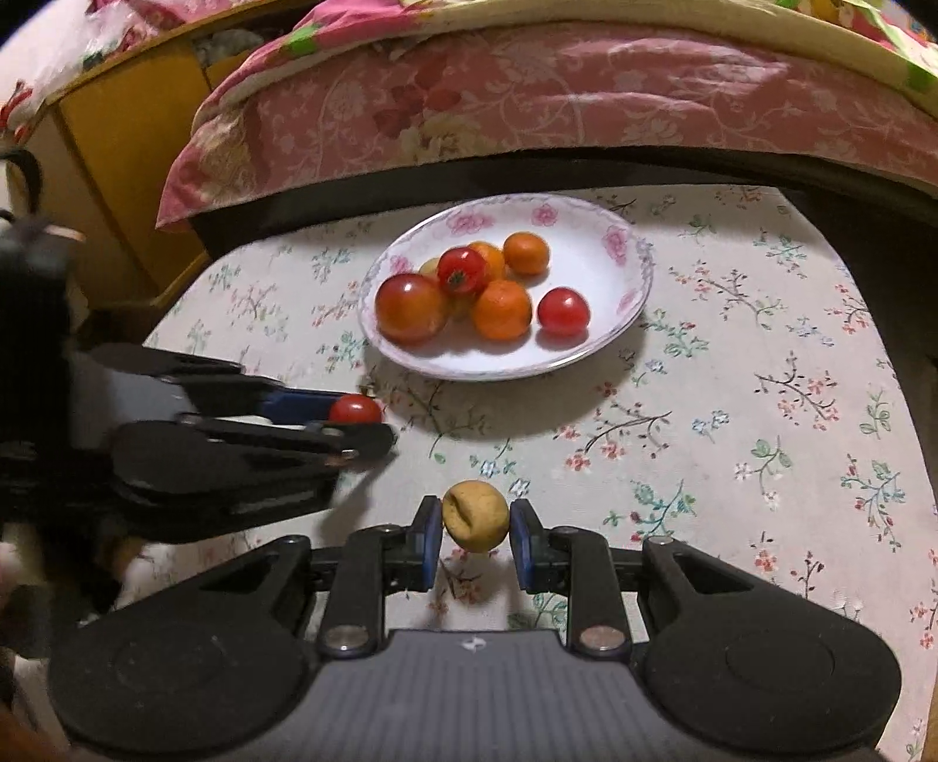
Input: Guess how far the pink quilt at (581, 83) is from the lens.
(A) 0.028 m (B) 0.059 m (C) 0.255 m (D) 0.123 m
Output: (C)
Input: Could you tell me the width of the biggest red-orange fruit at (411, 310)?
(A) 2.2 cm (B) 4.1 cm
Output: (B)
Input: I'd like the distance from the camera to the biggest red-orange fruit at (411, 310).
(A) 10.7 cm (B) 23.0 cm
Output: (B)
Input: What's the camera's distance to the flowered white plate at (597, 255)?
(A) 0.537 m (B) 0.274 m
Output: (B)
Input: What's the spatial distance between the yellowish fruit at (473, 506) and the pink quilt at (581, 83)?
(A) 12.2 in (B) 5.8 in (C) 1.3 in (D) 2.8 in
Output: (A)
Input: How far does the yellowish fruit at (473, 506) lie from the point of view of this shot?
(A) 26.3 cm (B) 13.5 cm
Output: (B)
